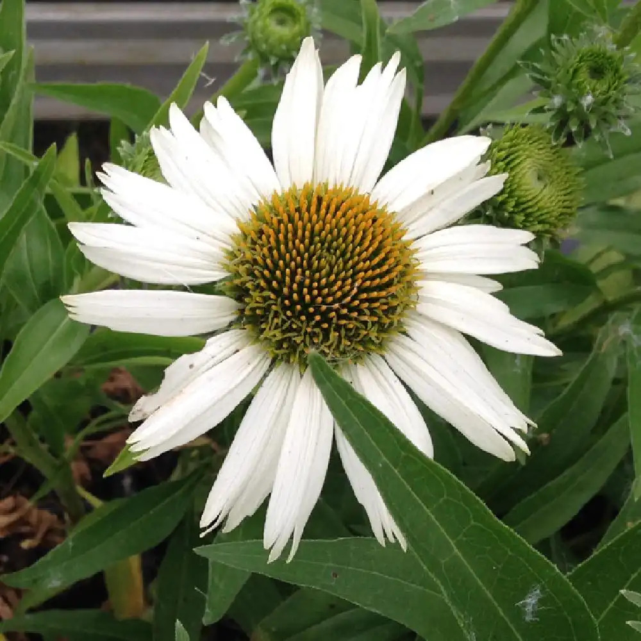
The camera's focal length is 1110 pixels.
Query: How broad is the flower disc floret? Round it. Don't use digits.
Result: three centimetres
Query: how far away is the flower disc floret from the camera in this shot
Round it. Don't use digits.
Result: twenty centimetres
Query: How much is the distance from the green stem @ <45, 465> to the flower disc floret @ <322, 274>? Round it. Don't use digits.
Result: seven centimetres
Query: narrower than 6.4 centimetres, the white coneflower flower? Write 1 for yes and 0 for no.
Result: 0
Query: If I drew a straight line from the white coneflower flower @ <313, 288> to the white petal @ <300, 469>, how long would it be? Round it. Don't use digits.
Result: three centimetres
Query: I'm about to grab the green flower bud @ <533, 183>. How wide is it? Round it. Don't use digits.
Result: two centimetres
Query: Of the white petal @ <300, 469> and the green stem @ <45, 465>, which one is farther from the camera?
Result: the green stem
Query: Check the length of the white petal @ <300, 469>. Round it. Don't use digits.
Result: three centimetres
